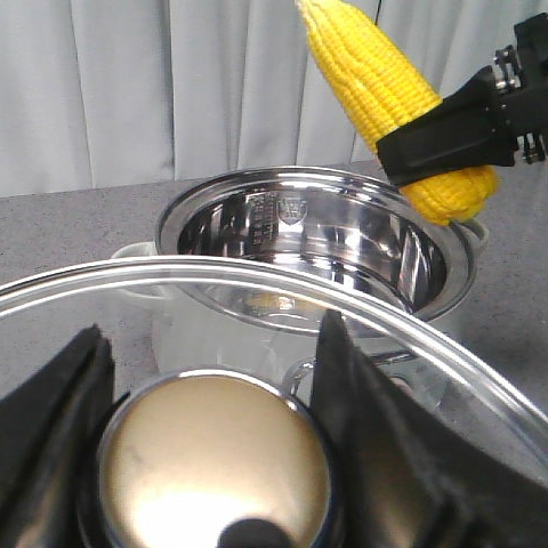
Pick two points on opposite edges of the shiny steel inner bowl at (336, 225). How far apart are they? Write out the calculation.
Physical size ≈ 23.2 cm
Edges: (181, 195), (474, 267)
Apparent size = √((474 - 181)² + (267 - 195)²) = 302 px
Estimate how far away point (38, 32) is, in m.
0.652
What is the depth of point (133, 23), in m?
0.677
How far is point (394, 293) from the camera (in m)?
0.473
